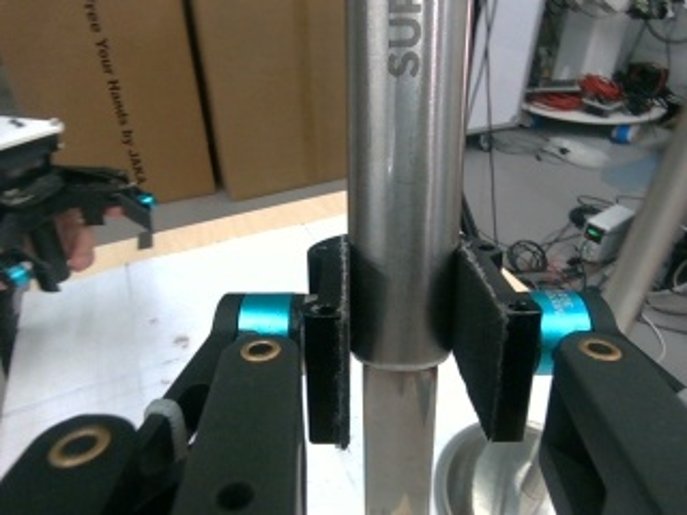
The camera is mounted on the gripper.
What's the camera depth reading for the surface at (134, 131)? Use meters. 1.86 m
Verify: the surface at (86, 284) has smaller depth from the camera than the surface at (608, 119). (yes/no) yes
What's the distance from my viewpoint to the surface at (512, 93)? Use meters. 2.58 m
